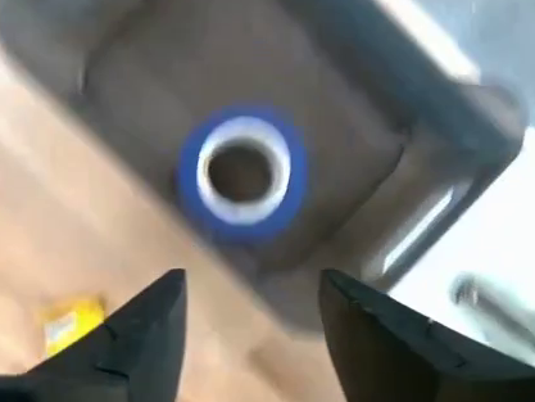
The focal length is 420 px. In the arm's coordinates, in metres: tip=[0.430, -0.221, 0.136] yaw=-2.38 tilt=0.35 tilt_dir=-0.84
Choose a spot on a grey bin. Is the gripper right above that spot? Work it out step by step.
Grey bin: at (122, 59)
Going straight down, the gripper lands at: (237, 243)
Gap right in the picture ≈ -0.065 m
Gap up in the picture ≈ 0.105 m
Picture right, in the arm's axes = (cos(yaw), sin(yaw)) = (cos(-2.38), sin(-2.38)) = (-0.724, -0.690)
Picture up, in the arm's axes = (-sin(yaw), cos(yaw)) = (0.690, -0.724)
Move = gap right × picture right + gap up × picture up = -0.065 × (-0.724, -0.690) + 0.105 × (0.690, -0.724) = (0.120, -0.031) m
Target = tip + move = (0.430, -0.221) + (0.120, -0.031) = (0.550, -0.252) m
Distance to move = √(0.120² + (-0.031)²) = 0.124 m
Lined up (within 0.02 m)? 0.124 ≥ 0.02, so no
